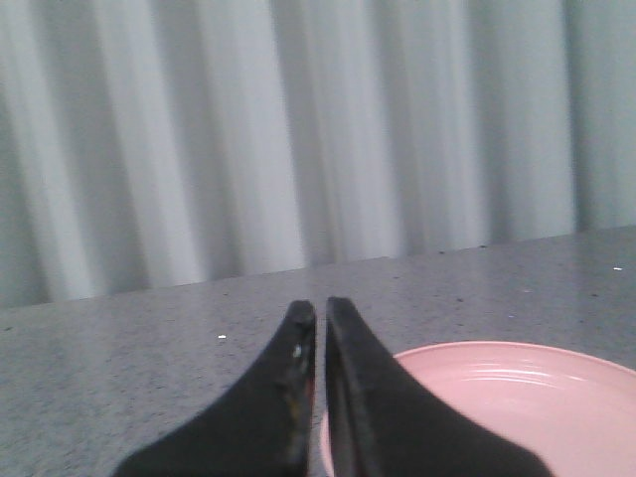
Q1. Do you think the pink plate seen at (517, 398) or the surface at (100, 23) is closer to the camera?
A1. The pink plate seen at (517, 398).

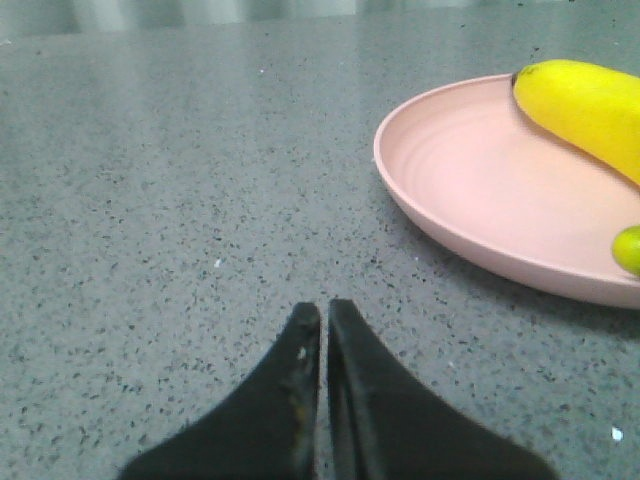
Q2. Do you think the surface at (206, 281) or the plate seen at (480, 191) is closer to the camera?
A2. The surface at (206, 281).

